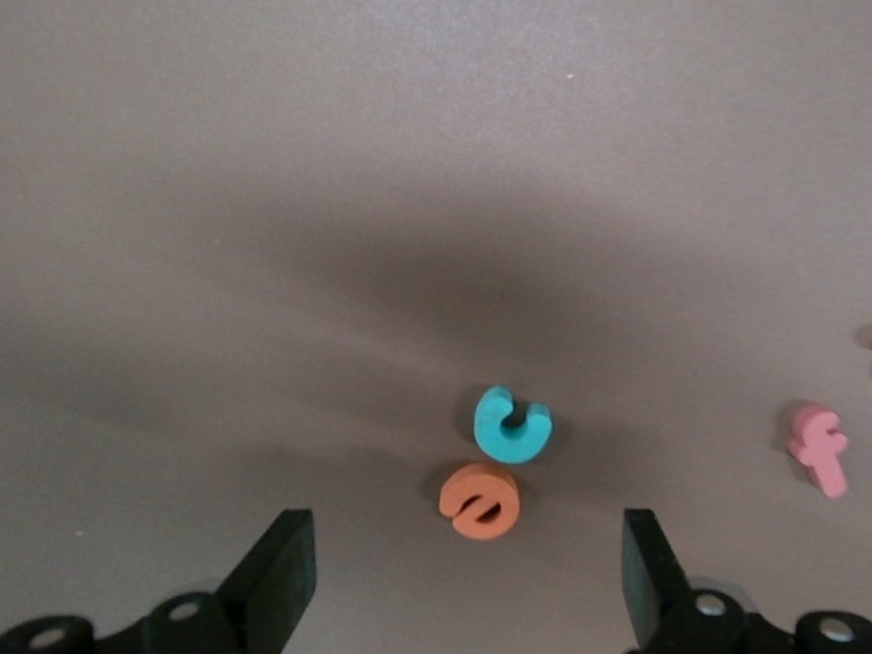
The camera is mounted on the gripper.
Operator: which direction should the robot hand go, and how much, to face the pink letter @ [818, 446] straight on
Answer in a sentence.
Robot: You point straight at the pink letter @ [818, 446] after moving 4.5 inches to the right and 0.3 inches up.
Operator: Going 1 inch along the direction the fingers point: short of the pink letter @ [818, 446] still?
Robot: Yes.
